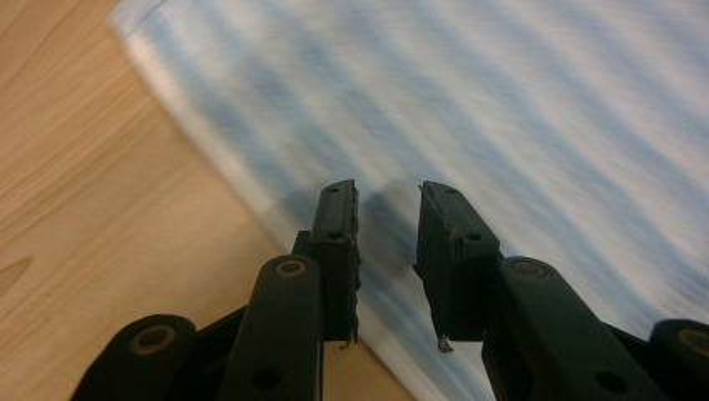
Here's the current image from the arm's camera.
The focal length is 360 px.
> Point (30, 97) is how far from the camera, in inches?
5.6
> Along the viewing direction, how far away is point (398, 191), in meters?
0.129
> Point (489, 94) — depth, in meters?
0.131
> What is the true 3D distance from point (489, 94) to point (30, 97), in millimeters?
176
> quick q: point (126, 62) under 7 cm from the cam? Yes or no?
No
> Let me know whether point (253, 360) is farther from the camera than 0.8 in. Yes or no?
Yes
